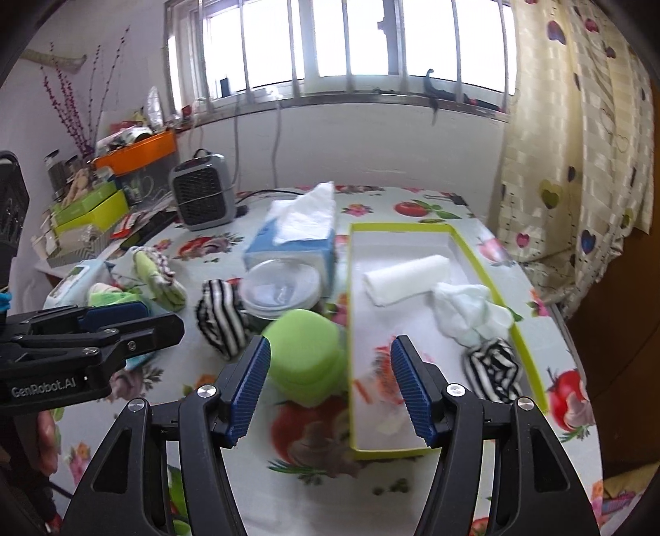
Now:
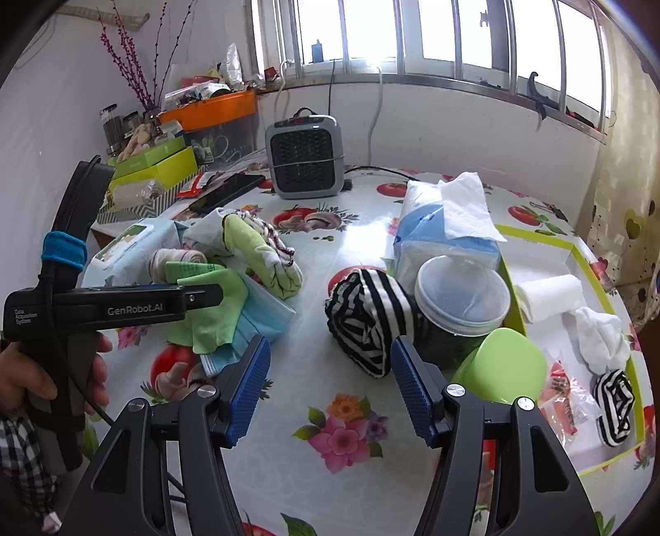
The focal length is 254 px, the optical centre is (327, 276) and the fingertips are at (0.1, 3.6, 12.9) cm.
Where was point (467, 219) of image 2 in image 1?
[305, 225]
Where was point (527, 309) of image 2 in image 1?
[372, 293]
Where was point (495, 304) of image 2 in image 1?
[302, 292]
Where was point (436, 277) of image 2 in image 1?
[259, 278]
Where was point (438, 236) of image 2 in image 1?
[267, 245]
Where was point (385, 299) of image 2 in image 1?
[216, 300]
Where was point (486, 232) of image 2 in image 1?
[313, 234]
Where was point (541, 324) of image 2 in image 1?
[397, 306]
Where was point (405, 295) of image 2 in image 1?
[233, 295]
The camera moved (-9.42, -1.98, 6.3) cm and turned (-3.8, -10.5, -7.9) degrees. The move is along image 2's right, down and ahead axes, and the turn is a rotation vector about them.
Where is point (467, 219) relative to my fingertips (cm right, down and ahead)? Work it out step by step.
Same point in image 1: (305, 225)
Lens distortion: too large to triangulate
Depth by eye ≈ 20.3 cm
Right of the camera ≈ 12.8 cm
Down from the camera ≈ -5.3 cm
Offset = (right, down, depth) - fingertips = (12.8, -5.3, 20.3) - (0.1, 3.6, 12.9) = (12.7, -8.9, 7.4) cm
Between the fingers? no
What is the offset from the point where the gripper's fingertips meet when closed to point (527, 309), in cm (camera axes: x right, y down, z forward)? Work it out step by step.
Same point in image 1: (372, 293)
Lens distortion: too large to triangulate
Depth by eye ≈ 17.8 cm
Right of the camera ≈ 18.3 cm
Down from the camera ≈ 3.0 cm
Offset = (right, down, depth) - fingertips = (18.3, 3.0, 17.8) - (0.1, 3.6, 12.9) = (18.2, -0.6, 4.9) cm
Between the fingers? no
